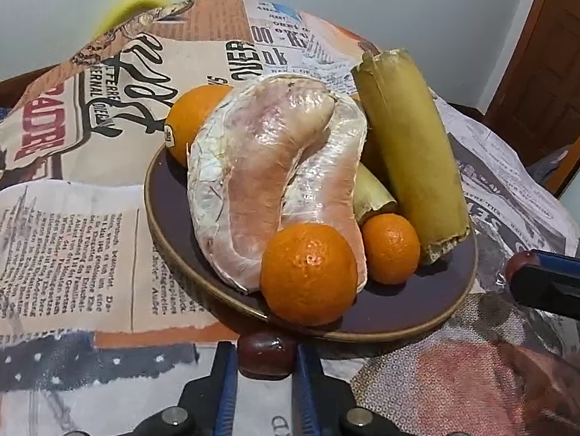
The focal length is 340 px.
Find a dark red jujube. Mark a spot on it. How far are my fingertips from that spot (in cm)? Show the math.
Where the fingertips would meet: pixel (268, 355), depth ≈ 13.1 cm
Dark red jujube: pixel (267, 355), depth ≈ 11.7 cm
Ahead = object depth - fingertip depth = 11.7 - 13.1 = -1.4 cm
Right of the fingertips ≈ -0.1 cm
Down from the fingertips ≈ -0.4 cm
Total distance = √(ahead² + right² + down²) = √((-1.4)² + (-0.1)² + (-0.4)²) = 1.5 cm
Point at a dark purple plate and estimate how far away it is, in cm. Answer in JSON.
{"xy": [410, 309], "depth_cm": 14.2}
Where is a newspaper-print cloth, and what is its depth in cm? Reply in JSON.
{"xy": [49, 254], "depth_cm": 13.6}
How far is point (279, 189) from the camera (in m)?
0.14
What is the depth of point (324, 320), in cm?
11.5
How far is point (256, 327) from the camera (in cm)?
13.7
